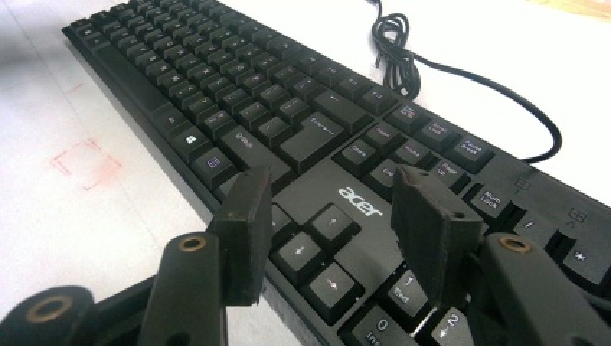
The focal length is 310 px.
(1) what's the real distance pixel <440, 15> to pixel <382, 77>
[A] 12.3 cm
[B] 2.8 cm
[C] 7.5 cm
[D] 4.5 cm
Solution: A
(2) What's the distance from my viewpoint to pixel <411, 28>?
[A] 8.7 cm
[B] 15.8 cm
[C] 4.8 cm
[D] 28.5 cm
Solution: D
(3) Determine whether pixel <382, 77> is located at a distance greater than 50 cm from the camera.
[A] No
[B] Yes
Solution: A
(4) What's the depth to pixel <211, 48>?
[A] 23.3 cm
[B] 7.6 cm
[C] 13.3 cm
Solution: A
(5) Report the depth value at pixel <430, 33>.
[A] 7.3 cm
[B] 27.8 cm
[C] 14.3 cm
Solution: B
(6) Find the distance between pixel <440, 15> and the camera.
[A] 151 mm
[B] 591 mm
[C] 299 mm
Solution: C
